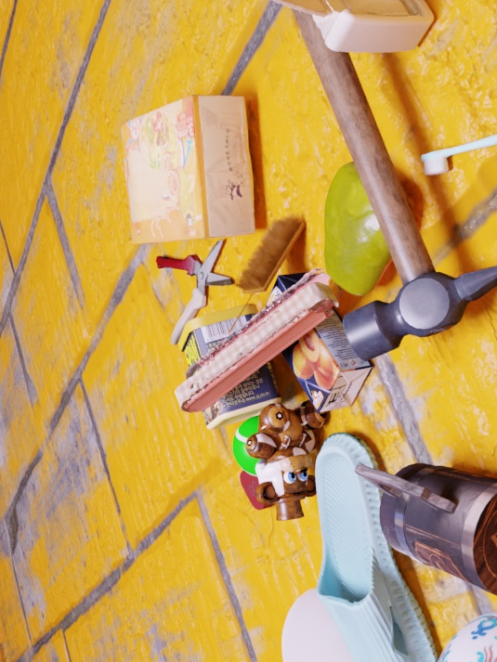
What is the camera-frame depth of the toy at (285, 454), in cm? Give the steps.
Edge pixels: (304, 402), (288, 519)
Real span across the line of sight ~ 11.7 cm
Apparent span = sqrt((304 - 288)**2 + (519 - 402)**2) = 118 px
Focal length ~ 850 px
Depth = focal length * real span / apparent span = 850 * 11.7 / 118 = 84.3 cm
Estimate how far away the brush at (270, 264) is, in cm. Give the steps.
Edge pixels: (299, 216), (247, 303)
Real span across the line of sight ~ 9.9 cm
Apparent span = sqrt((299 - 247)**2 + (303 - 216)**2) = 101 px
Depth = focal length * real span / apparent span = 850 * 9.9 / 101 = 83.3 cm
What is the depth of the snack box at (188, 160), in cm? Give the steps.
Edge pixels: (189, 96), (188, 240)
Real span across the line of sight ~ 16.0 cm
Apparent span = sqrt((189 - 188)**2 + (240 - 96)**2) = 144 px
Depth = focal length * real span / apparent span = 850 * 16.0 / 144 = 94.4 cm
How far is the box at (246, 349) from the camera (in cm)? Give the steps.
Edge pixels: (178, 405), (330, 285)
Real span across the line of sight ~ 17.7 cm
Apparent span = sqrt((330 - 178)**2 + (405 - 285)**2) = 194 px
Depth = focal length * real span / apparent span = 850 * 17.7 / 194 = 77.6 cm
